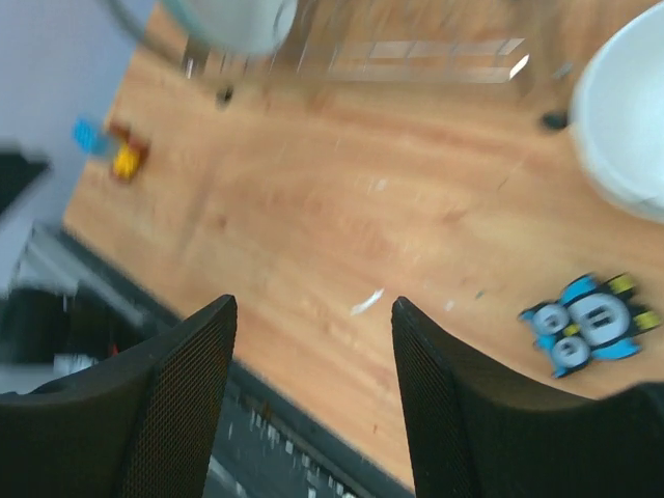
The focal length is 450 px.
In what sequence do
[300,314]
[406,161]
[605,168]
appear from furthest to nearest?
[300,314] → [406,161] → [605,168]

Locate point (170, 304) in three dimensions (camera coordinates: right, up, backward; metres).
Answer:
(-0.188, -0.064, -0.518)

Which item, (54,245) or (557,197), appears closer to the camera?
(557,197)

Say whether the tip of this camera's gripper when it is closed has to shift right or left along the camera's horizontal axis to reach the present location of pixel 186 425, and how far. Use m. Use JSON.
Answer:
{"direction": "left", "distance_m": 0.025}

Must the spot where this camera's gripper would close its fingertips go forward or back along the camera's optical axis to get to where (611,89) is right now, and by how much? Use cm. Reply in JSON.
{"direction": "forward", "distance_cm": 9.6}

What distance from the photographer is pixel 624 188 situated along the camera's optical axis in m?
0.223

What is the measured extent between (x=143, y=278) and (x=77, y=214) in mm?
214

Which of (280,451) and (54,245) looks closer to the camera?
(280,451)

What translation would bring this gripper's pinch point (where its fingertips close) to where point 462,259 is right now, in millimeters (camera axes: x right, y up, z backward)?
(108, 10, -199)

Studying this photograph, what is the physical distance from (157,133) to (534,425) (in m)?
0.645

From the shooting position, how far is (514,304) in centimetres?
32.2

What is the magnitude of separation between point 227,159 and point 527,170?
329 mm

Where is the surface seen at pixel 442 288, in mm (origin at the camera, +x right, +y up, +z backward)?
(87, -31, -352)

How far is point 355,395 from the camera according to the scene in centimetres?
37.1

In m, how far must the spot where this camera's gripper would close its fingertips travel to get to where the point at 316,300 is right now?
0.264

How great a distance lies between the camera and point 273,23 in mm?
450

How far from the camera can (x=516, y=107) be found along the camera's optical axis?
1.153ft

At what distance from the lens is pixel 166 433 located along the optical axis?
85 millimetres

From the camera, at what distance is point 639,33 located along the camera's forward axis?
0.233 metres

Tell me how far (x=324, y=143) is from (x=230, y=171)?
12.7 cm

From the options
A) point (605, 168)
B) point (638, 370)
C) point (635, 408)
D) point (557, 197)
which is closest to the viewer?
point (635, 408)

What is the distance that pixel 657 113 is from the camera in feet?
0.835

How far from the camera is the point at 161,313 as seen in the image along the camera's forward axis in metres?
0.527

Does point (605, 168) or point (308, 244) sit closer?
point (605, 168)

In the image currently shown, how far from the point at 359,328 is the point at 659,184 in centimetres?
23.4

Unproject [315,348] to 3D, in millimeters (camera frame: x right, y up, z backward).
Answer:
(-14, -89, -402)

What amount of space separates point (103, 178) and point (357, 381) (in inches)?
19.96
